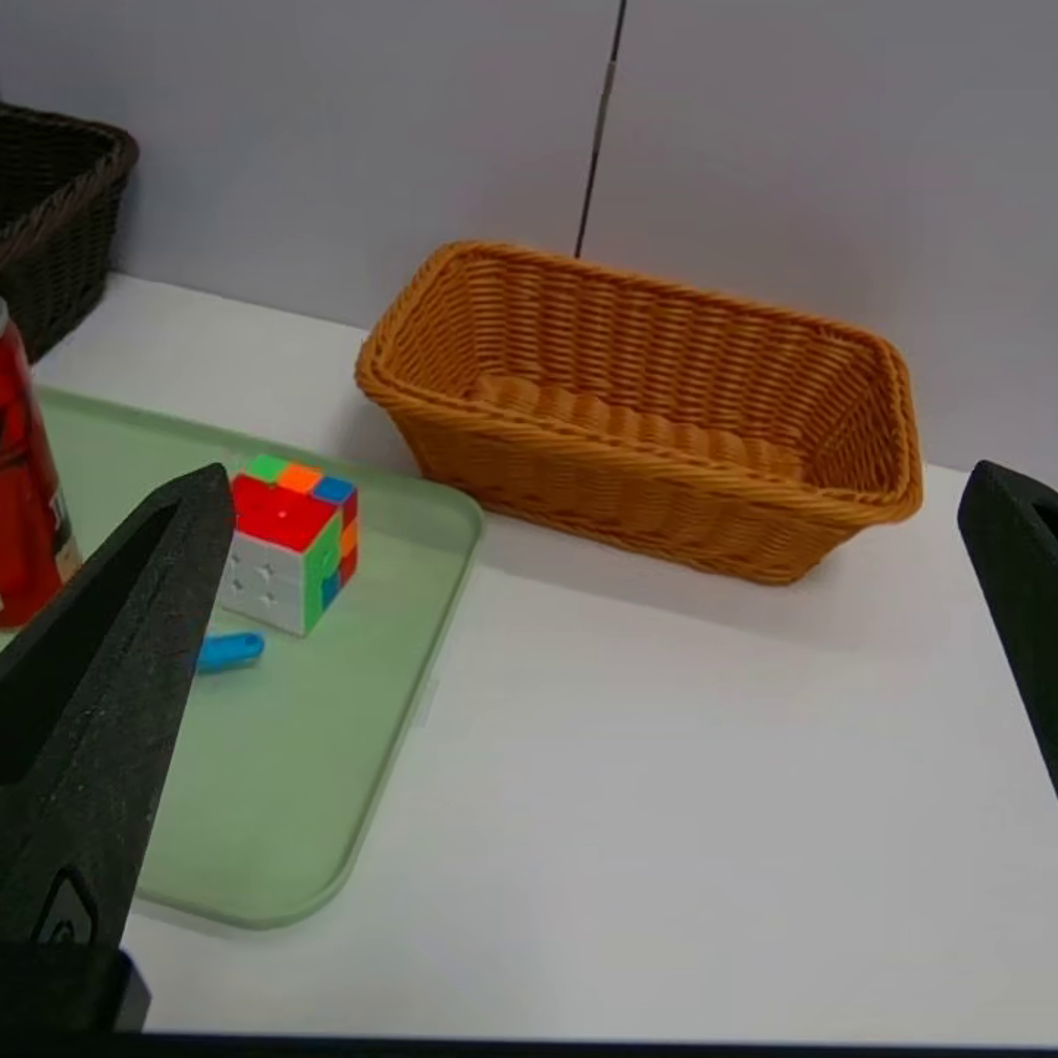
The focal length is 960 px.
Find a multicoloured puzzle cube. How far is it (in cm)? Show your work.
Pixel: (291, 567)
Edges: (282, 629), (301, 466)
Size in the image = √((301 − 282)² + (629 − 466)²) = 164 px
Actual size ≈ 7.9 cm
Depth = focal length × actual size / size in the image = 960 × 7.9 / 164 = 46.2 cm
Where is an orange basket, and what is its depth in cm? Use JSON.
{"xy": [663, 416], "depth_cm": 62.6}
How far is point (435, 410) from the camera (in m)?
0.468
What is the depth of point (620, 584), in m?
0.517
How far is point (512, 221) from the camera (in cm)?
60.7
